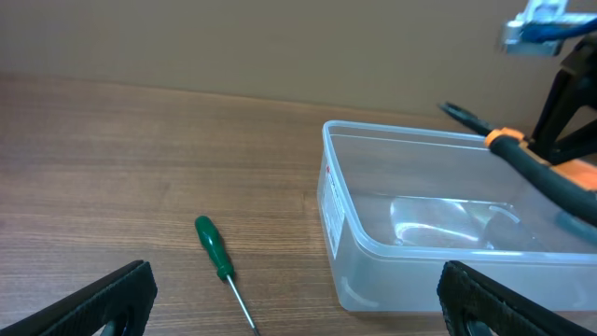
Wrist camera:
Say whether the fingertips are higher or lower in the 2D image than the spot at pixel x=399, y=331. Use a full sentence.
In the 2D image, the fingertips appear higher than the spot at pixel x=399, y=331.
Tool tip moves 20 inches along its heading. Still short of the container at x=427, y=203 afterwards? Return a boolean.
False
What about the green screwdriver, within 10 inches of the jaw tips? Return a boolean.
True
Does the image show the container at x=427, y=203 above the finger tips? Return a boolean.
True.
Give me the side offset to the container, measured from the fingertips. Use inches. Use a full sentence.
Lining my fingers up with the container takes a sideways move of 6.7 inches to the right.
